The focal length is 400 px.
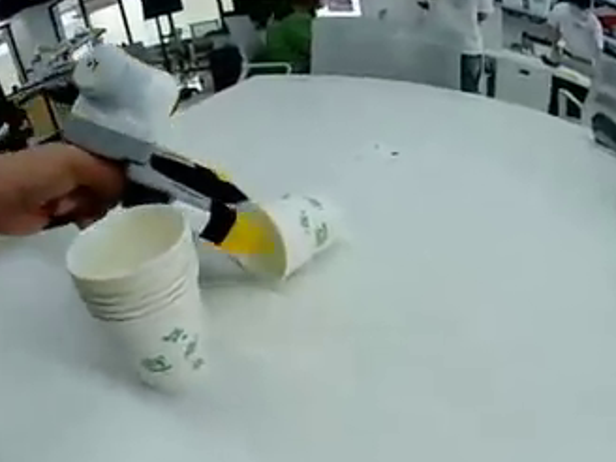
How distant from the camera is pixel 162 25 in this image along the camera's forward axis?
3814mm

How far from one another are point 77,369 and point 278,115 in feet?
2.090

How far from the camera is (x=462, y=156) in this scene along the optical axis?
59.2cm

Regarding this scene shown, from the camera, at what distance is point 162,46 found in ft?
12.627

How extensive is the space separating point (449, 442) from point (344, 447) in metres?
0.069

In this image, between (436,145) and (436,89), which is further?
(436,89)

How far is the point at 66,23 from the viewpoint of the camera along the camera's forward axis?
4.090 meters

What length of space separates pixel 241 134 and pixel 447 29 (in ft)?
2.380

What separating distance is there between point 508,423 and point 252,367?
187mm

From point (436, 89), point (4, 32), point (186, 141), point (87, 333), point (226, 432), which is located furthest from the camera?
point (4, 32)

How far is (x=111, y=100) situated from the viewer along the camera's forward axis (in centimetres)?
22.6

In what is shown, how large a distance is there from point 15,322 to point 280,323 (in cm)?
26.6

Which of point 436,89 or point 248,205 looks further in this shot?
point 436,89

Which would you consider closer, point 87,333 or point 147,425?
point 147,425

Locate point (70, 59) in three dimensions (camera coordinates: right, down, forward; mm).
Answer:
(-2661, -2323, 3919)

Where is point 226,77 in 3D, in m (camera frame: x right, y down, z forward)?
(-0.676, -1.472, 3.488)

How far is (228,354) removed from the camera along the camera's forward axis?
0.274 m

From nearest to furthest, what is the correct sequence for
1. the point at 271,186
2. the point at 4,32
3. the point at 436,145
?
the point at 271,186 < the point at 436,145 < the point at 4,32

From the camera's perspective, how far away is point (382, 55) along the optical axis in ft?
3.448

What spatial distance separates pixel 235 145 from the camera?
2.104 feet

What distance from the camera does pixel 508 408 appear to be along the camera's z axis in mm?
231

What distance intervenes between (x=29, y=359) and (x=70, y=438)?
0.106 metres

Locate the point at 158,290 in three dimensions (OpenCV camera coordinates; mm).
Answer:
(-81, 31, 202)
